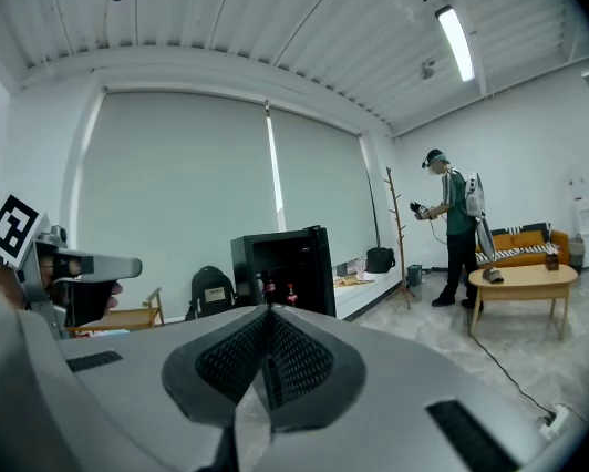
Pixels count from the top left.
If I'm looking through this camera, how far away is pixel (376, 238)?
Looks like 2.56m.
Let me check the distance from pixel (178, 218) to pixel (379, 205).
Just about 2.67m.
Please determine how far apart pixel (166, 267) and pixel (376, 238) are.
They're about 2.73m apart.
Distance, pixel (155, 275) to pixel (349, 223)?
I get 2.15m.
Between pixel (379, 205) and pixel (155, 275), what's closest to the camera?
The nearer one is pixel (155, 275).
From where this photo was taken, how far away is pixel (166, 267)?
Around 1.02m.
Pixel (178, 218) or pixel (311, 118): which one is farther away from the camera?
That's pixel (311, 118).
Please report the distance between the lens and pixel (349, 223).
It's about 2.15m away.
